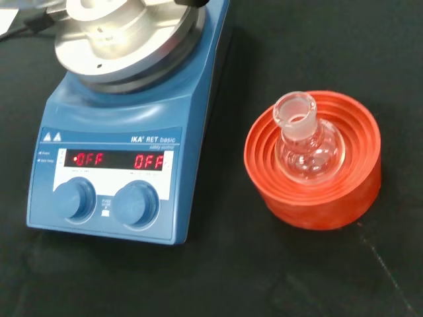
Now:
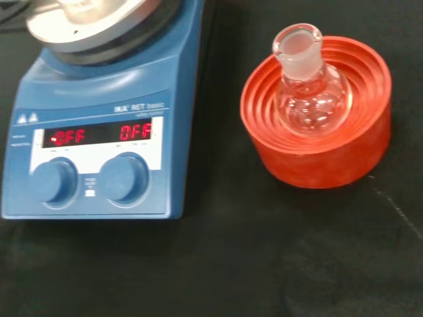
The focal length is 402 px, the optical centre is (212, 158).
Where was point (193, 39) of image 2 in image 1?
[207, 76]
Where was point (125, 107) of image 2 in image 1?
[140, 138]
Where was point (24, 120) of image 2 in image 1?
[49, 138]
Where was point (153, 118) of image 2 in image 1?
[165, 151]
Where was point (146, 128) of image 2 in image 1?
[158, 160]
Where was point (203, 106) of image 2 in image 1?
[213, 135]
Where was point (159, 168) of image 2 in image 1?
[168, 198]
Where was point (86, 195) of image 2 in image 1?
[102, 214]
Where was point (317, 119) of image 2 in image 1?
[312, 169]
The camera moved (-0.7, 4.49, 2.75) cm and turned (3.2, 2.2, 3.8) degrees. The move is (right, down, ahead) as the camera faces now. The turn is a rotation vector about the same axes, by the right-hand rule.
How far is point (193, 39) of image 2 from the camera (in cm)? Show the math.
In image 1: (207, 76)
Lens distortion: small
With the camera's turn undone = (207, 76) rotated by (-3.2, -2.2, -3.8) degrees = (187, 100)
Disparity in y = 100 - 39 = 61 px
Pixels from centre = 100 - 158 = -58 px
Depth = (focal length × move down - pixels from centre × move ahead) / disparity = (402 × 4.49 - (-58) × 2.75) / 61 = (1804.98 - (-159.5)) / 61 = 1964.48 / 61 = 32.2 cm
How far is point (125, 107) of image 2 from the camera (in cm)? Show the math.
In image 1: (140, 138)
Lens distortion: small
With the camera's turn undone = (140, 138) rotated by (-3.2, -2.2, -3.8) degrees = (124, 166)
Disparity in y = 166 - 107 = 59 px
Pixels from centre = 166 - 158 = 8 px
Depth = (focal length × move down - pixels from centre × move ahead) / disparity = (402 × 4.49 - 8 × 2.75) / 59 = (1804.98 - 22) / 59 = 1782.98 / 59 = 30.2 cm
